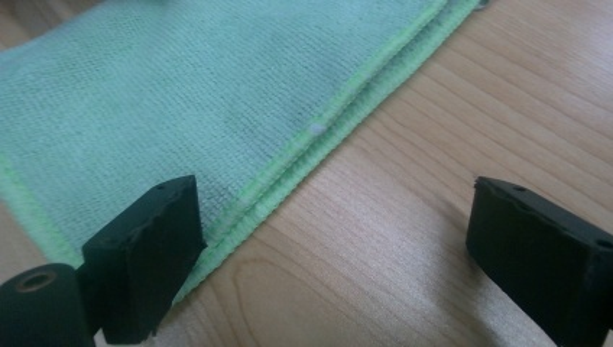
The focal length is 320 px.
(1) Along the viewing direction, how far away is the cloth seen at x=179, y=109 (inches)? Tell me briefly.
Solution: Looking through the camera, the cloth seen at x=179, y=109 is about 4.8 inches away.
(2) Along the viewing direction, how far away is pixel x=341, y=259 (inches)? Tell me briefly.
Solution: Looking through the camera, pixel x=341, y=259 is about 3.9 inches away.
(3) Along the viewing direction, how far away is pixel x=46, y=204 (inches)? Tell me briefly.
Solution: Looking through the camera, pixel x=46, y=204 is about 3.9 inches away.
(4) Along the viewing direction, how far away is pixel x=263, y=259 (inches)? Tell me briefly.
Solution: Looking through the camera, pixel x=263, y=259 is about 4.0 inches away.
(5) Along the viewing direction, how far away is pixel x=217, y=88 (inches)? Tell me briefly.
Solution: Looking through the camera, pixel x=217, y=88 is about 4.9 inches away.
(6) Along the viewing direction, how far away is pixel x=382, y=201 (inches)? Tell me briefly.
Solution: Looking through the camera, pixel x=382, y=201 is about 4.2 inches away.
